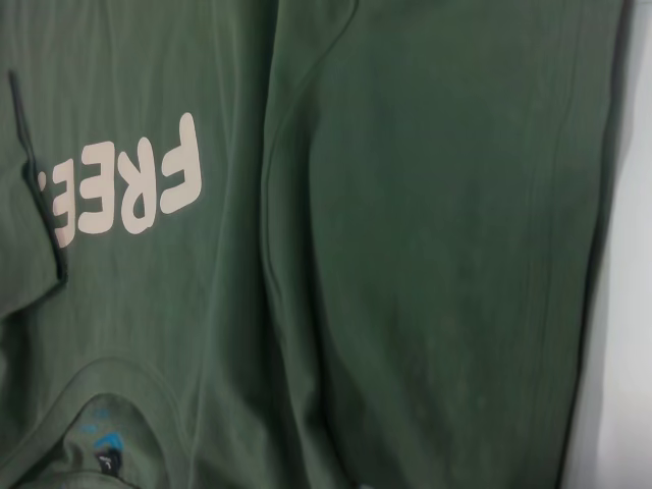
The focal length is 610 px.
Quick one: how much further out is the spot at <18, 284> than the spot at <212, 333>? A rough figure will do.
6 inches
How far is the spot at <281, 417> from me, looking through this camera? A rough figure will do.
10 inches
distance the spot at <339, 270> and the spot at <354, 196>
A rough figure will do.
1 inch
How far back from the lens is the spot at <286, 19>? A rough figure will do.
10 inches
How far is the spot at <240, 193> to the spot at <212, 333>? A rough figure will do.
2 inches
What distance separates the spot at <354, 196> from the camera? A rough figure will do.
9 inches
Depth of the spot at <240, 193> from the viewer? A rough figure will do.
10 inches
Compute the depth of the spot at <339, 270> in camera coordinates. A rough figure will do.
9 inches
